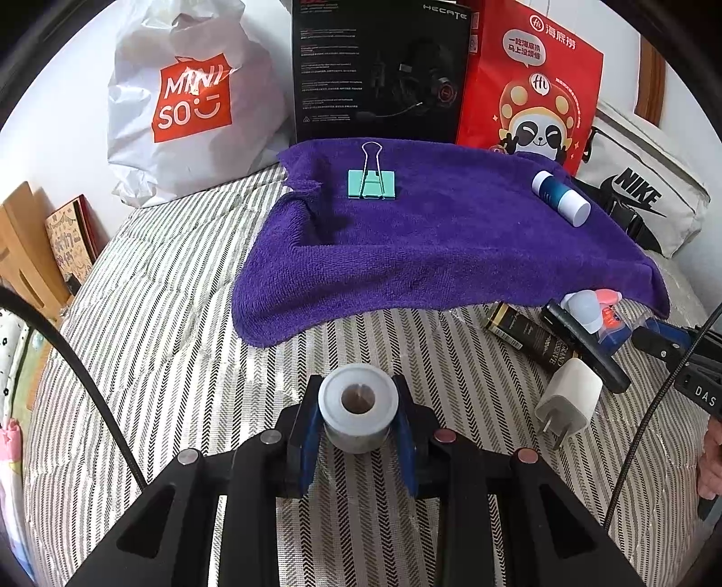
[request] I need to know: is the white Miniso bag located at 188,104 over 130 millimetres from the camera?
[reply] yes
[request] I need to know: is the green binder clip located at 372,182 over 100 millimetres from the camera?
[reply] yes
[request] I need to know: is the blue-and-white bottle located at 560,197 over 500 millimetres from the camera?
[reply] no
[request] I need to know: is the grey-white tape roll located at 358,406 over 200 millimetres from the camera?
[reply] no
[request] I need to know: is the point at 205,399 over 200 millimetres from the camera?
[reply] no
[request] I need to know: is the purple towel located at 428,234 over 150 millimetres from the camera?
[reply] yes
